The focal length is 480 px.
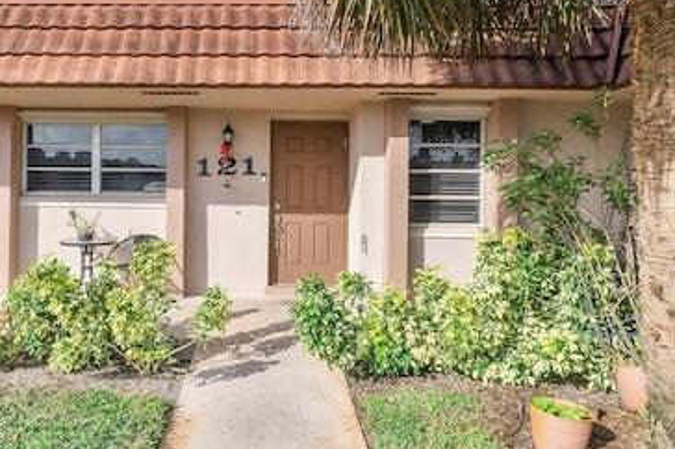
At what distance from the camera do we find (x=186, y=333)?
543cm

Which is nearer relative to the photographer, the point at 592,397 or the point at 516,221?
the point at 592,397

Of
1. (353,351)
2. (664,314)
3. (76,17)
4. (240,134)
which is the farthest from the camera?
(240,134)

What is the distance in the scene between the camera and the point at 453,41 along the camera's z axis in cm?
542

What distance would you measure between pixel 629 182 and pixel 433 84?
2.22 meters

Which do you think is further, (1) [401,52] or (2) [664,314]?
(1) [401,52]

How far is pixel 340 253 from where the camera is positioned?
751cm

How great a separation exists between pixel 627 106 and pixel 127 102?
6607 millimetres

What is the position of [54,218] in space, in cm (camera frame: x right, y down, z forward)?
(-423, -10, 659)

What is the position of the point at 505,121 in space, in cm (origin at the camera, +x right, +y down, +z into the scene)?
(209, -136, 653)

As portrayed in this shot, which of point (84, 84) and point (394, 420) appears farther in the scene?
point (84, 84)

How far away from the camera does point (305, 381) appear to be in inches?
177

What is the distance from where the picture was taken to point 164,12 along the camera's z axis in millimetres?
5951

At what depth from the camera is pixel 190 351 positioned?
16.2 ft

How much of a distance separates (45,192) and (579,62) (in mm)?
7357

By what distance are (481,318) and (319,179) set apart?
3515 mm

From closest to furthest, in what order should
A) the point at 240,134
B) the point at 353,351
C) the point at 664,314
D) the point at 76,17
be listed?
the point at 664,314 < the point at 353,351 < the point at 76,17 < the point at 240,134

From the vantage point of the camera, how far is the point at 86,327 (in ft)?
13.5

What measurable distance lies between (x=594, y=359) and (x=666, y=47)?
267cm

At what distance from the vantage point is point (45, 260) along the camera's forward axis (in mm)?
4375

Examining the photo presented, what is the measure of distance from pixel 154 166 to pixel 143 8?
2.24 metres

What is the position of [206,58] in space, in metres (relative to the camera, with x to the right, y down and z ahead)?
(-1.62, -2.04, 5.57)

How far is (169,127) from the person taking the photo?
256 inches
